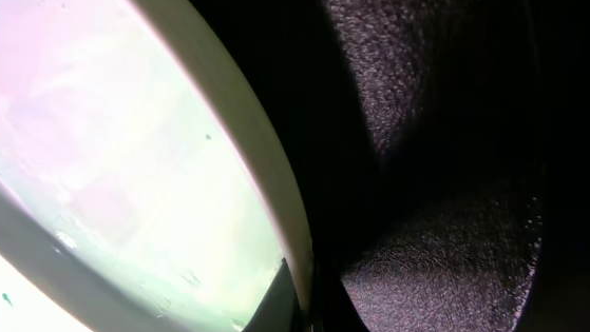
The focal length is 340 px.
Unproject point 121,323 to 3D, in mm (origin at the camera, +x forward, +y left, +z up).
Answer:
(167, 83, -76)

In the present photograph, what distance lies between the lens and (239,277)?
12.4 centimetres

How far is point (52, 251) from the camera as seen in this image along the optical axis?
0.171 m

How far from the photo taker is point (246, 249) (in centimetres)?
11.3

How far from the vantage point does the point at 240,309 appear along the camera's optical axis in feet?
0.439

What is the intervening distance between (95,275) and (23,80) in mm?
99

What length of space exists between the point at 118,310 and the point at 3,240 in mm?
63

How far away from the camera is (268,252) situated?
0.108m

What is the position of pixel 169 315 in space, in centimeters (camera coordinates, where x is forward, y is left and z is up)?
(16.4, 5.9, -7.1)

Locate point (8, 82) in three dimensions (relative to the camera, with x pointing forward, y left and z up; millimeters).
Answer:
(123, 102, 30)

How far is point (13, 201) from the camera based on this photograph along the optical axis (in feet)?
0.544

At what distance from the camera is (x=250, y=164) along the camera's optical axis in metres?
0.073

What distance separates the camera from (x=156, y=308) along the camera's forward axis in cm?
16.5

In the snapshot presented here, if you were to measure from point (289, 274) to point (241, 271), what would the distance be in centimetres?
4.8

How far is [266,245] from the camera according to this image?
0.349ft

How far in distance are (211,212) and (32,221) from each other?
0.384ft
